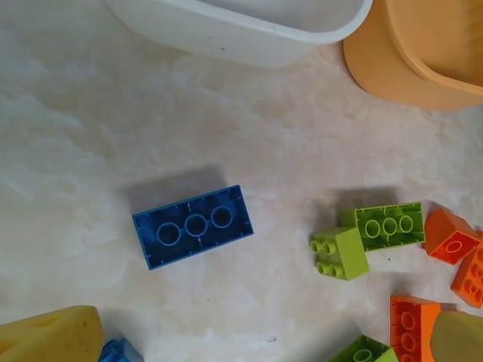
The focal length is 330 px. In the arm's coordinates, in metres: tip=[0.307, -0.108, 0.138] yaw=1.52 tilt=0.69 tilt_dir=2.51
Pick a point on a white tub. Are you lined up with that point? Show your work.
White tub: pixel (254, 32)
Going straight down, the gripper lands at: (185, 278)
Gap right in the picture: about 0.019 m
Gap up in the picture: about 0.131 m
Picture right, in the arm's axes = (cos(yaw), sin(yaw)) = (cos(1.52), sin(1.52)) = (0.051, 0.999)
Picture up, in the arm's axes = (-sin(yaw), cos(yaw)) = (-0.999, 0.051)
Move = gap right * picture right + gap up * picture up = 0.019 * (0.051, 0.999) + 0.131 * (-0.999, 0.051) = (-0.130, 0.026) m
New position = tip + move = (0.307, -0.108) + (-0.130, 0.026) = (0.177, -0.082) m
Length of the move = sqrt((-0.130)^2 + 0.026^2) = 0.133 m
Lined up (within 0.02 m)? 0.133 >= 0.02, so no
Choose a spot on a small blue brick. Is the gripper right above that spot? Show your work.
Small blue brick: pixel (175, 231)
Going straight down, the gripper lands at: (185, 278)
Gap right in the picture: about -0.009 m
Gap up in the picture: about 0.029 m
Picture right, in the arm's axes = (cos(yaw), sin(yaw)) = (cos(1.52), sin(1.52)) = (0.051, 0.999)
Picture up, in the arm's axes = (-sin(yaw), cos(yaw)) = (-0.999, 0.051)
Move = gap right * picture right + gap up * picture up = -0.009 * (0.051, 0.999) + 0.029 * (-0.999, 0.051) = (-0.029, -0.008) m
New position = tip + move = (0.307, -0.108) + (-0.029, -0.008) = (0.278, -0.116) m
Length of the move = sqrt((-0.029)^2 + (-0.008)^2) = 0.030 m
Lined up (within 0.02 m)? 0.030 >= 0.02, so no
